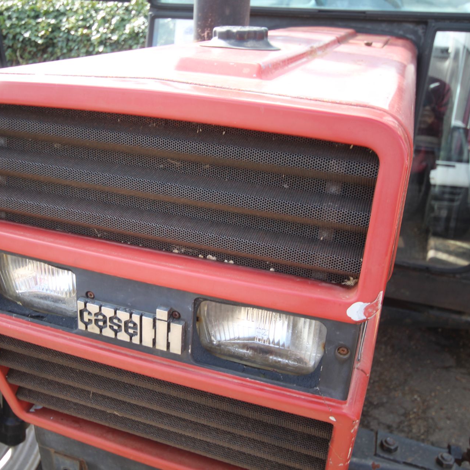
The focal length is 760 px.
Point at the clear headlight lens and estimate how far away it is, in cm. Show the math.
Pixel: (260, 337)
Edges: (197, 322), (322, 351)
Apparent span = sqrt((322 - 197)^2 + (351 - 322)^2) = 128 px
Physical span ≈ 16.6 cm
Depth = focal length * physical span / apparent span = 760 * 16.6 / 128 = 98.6 cm
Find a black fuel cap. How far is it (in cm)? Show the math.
Pixel: (241, 38)
Edges: (201, 43), (279, 48)
Apparent span = sqrt((279 - 201)^2 + (48 - 43)^2) = 78 px
Physical span ≈ 12.4 cm
Depth = focal length * physical span / apparent span = 760 * 12.4 / 78 = 120.8 cm
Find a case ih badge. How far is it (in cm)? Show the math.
Pixel: (132, 325)
Edges: (78, 313), (184, 337)
Apparent span = sqrt((184 - 78)^2 + (337 - 313)^2) = 109 px
Physical span ≈ 14.4 cm
Depth = focal length * physical span / apparent span = 760 * 14.4 / 109 = 100.4 cm
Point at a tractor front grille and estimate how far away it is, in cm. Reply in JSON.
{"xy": [176, 185], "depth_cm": 93.8}
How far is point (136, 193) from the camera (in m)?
0.964
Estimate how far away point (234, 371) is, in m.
0.982
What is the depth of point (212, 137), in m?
0.910
